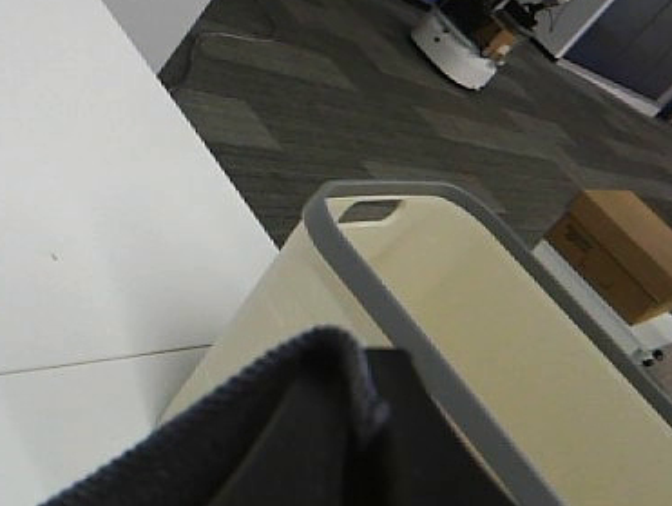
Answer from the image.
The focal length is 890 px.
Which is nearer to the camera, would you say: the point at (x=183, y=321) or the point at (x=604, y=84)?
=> The point at (x=183, y=321).
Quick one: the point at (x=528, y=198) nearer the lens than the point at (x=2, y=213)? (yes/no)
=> No.
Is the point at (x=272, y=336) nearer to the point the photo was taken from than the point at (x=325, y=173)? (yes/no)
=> Yes.
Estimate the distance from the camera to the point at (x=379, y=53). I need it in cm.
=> 440cm.
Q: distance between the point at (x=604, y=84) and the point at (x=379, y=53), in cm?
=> 318cm.
